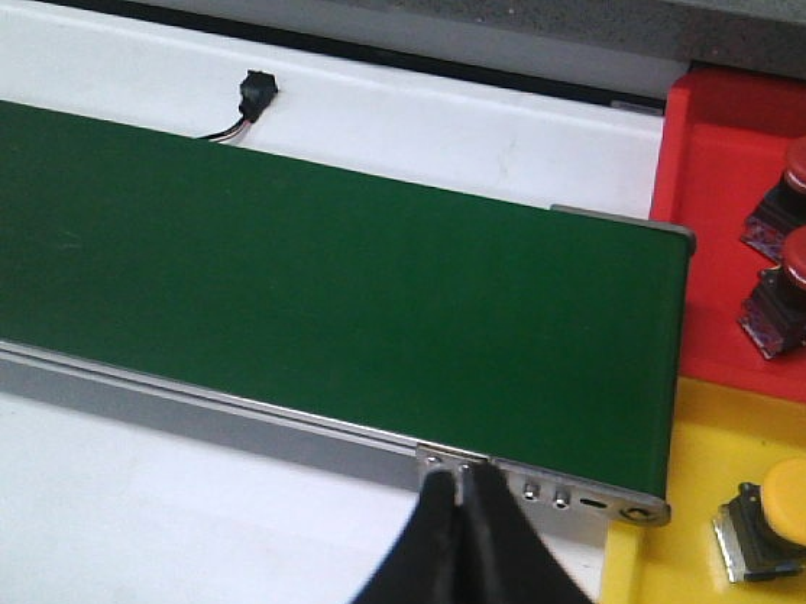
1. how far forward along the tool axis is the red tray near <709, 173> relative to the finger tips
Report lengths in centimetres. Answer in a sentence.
Ignoring sideways offset, the red tray near <709, 173> is ahead of the fingertips along the approach axis by 41 centimetres.
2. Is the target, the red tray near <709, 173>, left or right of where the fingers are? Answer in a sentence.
From the hand's current position, the red tray near <709, 173> is to the right.
